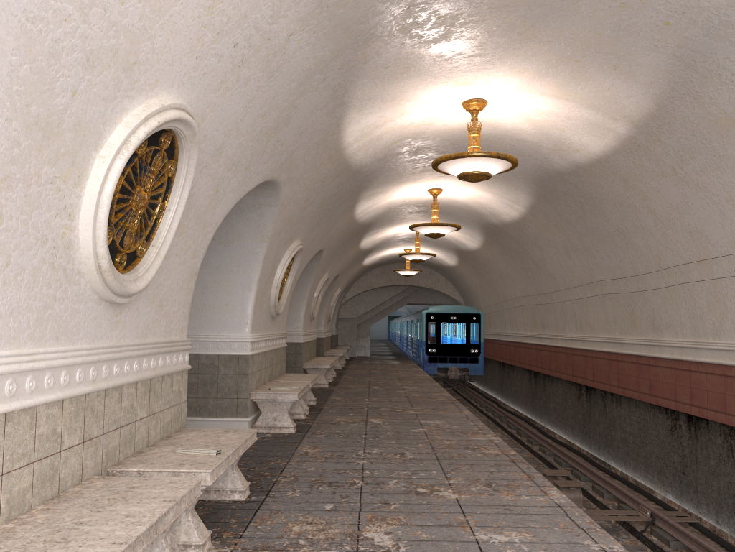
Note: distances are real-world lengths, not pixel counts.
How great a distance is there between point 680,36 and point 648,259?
13.9 feet

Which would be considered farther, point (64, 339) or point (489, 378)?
point (489, 378)

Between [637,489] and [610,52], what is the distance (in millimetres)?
6473

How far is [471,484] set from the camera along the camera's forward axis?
5.53 m

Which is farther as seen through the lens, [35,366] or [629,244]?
[629,244]

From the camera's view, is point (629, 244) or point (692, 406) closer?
point (692, 406)

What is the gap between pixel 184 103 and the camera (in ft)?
12.5

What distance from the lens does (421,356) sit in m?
22.2

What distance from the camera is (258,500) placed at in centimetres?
491

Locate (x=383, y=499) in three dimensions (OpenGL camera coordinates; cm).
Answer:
(13, -175, -498)

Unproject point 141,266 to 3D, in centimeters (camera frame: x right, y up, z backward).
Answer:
(-141, 6, -396)

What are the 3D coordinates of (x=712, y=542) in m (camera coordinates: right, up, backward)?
(3.90, -3.00, -7.19)

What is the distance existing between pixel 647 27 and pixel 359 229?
376 inches

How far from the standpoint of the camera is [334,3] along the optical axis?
14.3ft

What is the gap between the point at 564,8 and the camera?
5267 millimetres

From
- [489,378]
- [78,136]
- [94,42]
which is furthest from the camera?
[489,378]

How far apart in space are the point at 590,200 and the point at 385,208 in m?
4.93

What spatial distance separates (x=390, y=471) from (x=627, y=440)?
235 inches

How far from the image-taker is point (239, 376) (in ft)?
26.2

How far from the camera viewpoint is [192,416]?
26.1 ft

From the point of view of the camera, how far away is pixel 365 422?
8.99 meters

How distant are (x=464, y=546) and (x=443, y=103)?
16.8ft

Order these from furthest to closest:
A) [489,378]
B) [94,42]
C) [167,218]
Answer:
1. [489,378]
2. [167,218]
3. [94,42]
